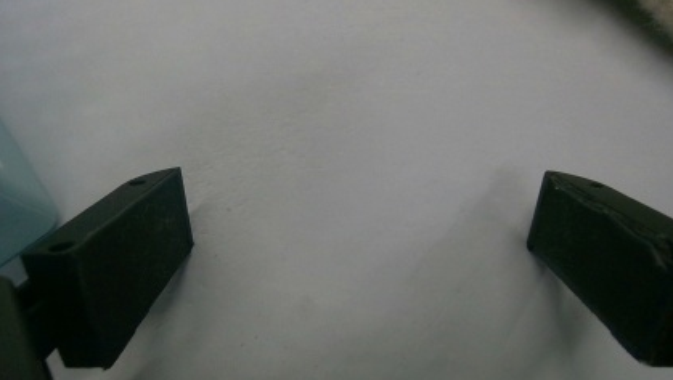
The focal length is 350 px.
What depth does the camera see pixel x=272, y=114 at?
The estimated depth of pixel x=272, y=114 from the camera is 11.5 centimeters.

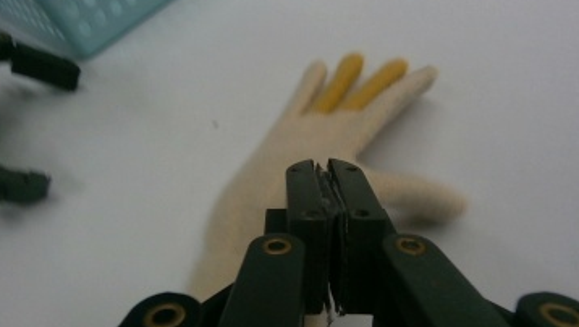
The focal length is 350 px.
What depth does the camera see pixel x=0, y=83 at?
The estimated depth of pixel x=0, y=83 from the camera is 27.3 centimeters.

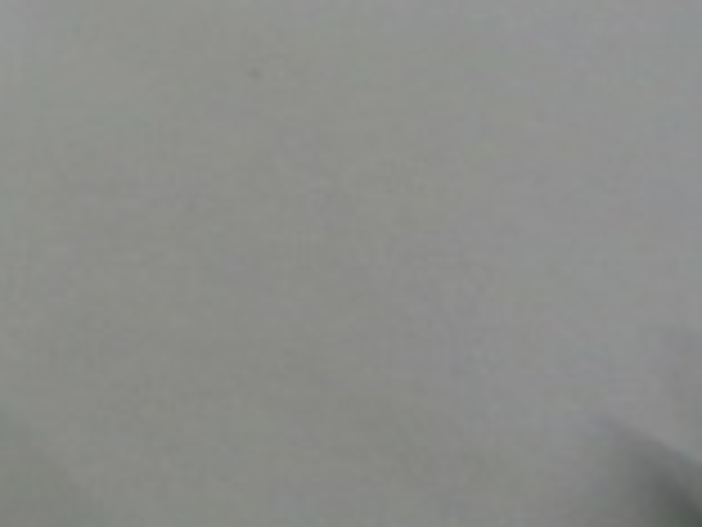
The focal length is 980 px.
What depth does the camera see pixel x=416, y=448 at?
The estimated depth of pixel x=416, y=448 from the camera is 10.7 centimeters.

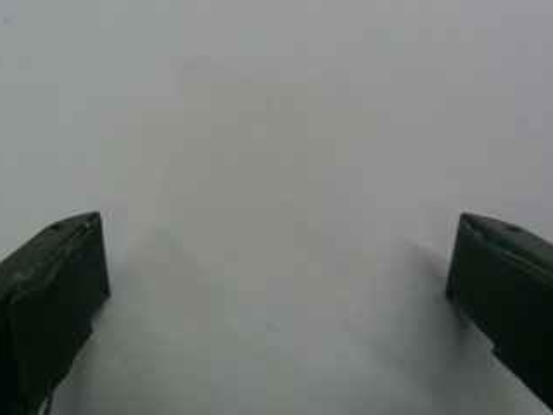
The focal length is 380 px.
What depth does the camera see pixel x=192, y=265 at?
The estimated depth of pixel x=192, y=265 from the camera is 10.2 centimeters.

